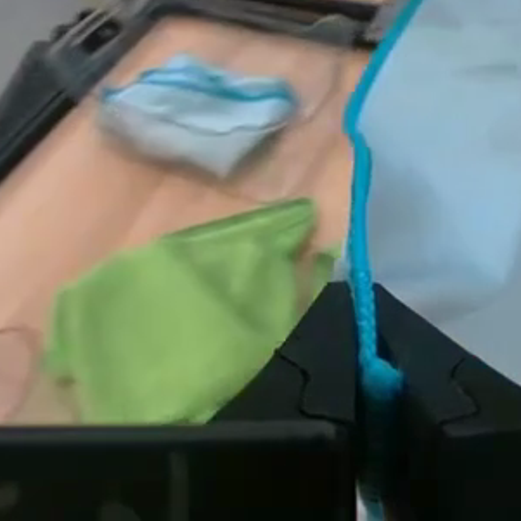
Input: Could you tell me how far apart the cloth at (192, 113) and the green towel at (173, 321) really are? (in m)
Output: 0.238m
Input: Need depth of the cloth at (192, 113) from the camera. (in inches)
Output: 22.3in
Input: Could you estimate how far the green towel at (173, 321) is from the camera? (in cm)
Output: 41.2cm
